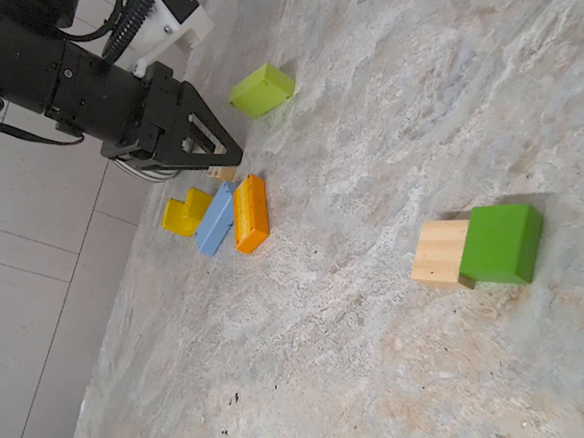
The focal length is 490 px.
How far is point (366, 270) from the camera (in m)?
0.304
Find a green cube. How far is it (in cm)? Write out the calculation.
Location: (503, 228)
Edges: (494, 282), (509, 205)
Size in pixels = √((509 − 494)² + (282 − 205)²) = 78 px
True size ≈ 3.3 cm
Depth = focal length × true size / size in pixels = 490 × 3.3 / 78 = 20.7 cm
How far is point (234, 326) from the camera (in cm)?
40.5
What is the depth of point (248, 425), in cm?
35.7
